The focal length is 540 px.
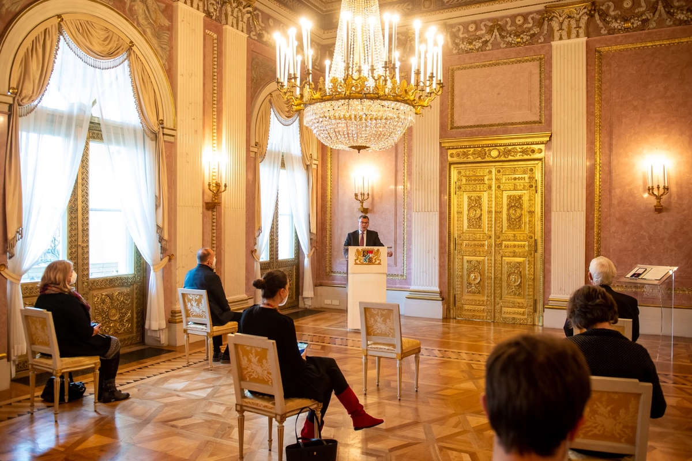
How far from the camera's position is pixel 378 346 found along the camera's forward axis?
4.70m

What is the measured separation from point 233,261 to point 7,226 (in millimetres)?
3083

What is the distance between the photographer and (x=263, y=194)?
8289mm

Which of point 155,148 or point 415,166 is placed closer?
point 155,148

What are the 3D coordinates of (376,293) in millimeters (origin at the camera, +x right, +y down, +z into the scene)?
(406, 832, 7168)

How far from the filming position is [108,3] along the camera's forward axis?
5.67m

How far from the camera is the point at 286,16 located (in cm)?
850

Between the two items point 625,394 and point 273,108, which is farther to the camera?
point 273,108

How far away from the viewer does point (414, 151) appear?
29.3ft

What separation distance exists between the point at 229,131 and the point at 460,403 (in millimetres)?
4701

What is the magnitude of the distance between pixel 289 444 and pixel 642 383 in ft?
7.53

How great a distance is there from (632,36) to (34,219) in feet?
25.4

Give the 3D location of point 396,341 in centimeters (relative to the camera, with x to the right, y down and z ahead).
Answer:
(42, 93, 457)

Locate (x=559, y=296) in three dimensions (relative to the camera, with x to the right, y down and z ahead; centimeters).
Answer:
(313, 97, 797)

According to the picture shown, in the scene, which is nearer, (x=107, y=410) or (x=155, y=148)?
(x=107, y=410)

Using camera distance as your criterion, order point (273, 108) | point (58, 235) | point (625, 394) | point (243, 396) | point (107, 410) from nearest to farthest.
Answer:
point (625, 394), point (243, 396), point (107, 410), point (58, 235), point (273, 108)

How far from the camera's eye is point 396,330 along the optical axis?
4.53 meters

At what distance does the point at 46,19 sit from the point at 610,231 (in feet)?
24.0

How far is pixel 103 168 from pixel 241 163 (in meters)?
2.02

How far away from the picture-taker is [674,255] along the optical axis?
7.37 metres

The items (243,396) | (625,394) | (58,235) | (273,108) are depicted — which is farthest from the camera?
(273,108)

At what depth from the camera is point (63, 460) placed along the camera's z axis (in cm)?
331

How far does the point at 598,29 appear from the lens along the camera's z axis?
25.5ft
